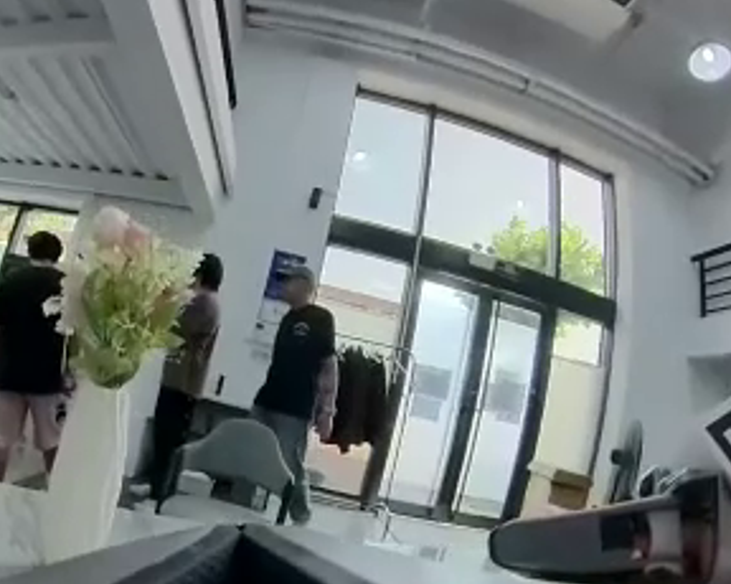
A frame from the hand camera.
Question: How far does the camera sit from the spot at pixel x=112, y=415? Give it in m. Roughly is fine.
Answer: Approximately 0.29 m.

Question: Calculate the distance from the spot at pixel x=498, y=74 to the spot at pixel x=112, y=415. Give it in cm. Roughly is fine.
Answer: Around 510 cm, point to point.

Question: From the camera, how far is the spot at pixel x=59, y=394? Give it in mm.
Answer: The depth is 1556 mm.

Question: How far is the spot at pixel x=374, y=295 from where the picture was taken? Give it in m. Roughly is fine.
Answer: Somewhere near 3.81 m.

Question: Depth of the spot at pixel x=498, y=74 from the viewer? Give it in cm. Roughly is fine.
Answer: Roughly 431 cm.

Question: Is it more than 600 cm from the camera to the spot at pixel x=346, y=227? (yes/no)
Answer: No

